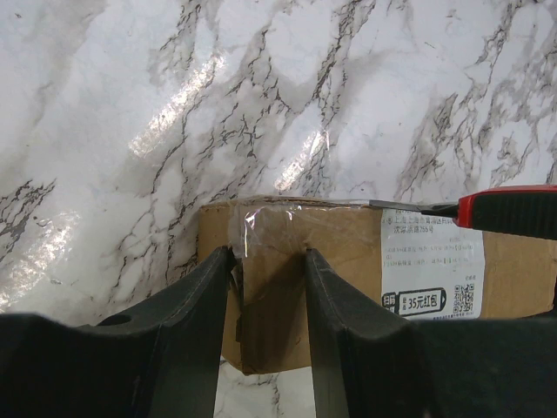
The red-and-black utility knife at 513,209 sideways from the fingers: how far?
Right by 88 millimeters

